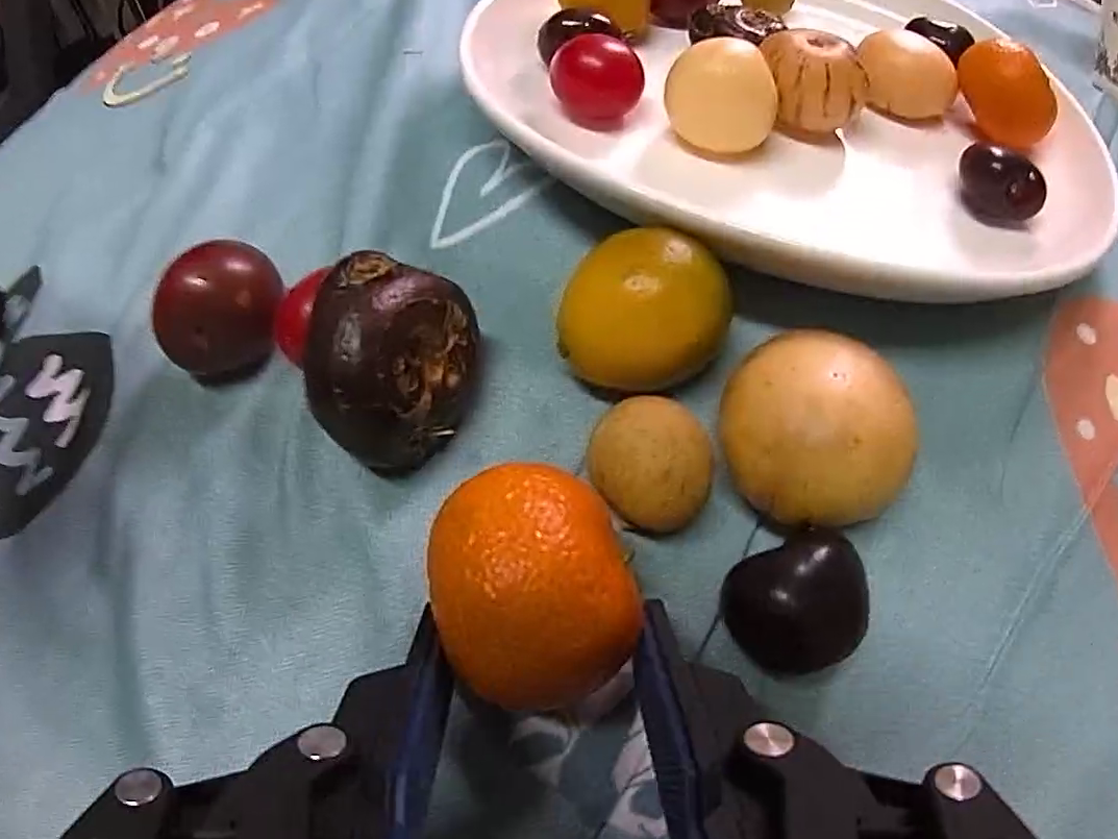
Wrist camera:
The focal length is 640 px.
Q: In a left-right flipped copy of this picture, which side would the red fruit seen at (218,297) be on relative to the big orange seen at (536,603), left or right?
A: Right.
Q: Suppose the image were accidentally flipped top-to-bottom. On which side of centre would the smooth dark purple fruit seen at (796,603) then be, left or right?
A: Right.
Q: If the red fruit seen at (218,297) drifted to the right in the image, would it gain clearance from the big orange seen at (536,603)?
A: No.
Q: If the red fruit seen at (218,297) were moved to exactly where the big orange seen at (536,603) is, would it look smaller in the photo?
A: No.
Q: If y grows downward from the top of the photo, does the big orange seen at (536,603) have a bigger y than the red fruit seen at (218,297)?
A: Yes.
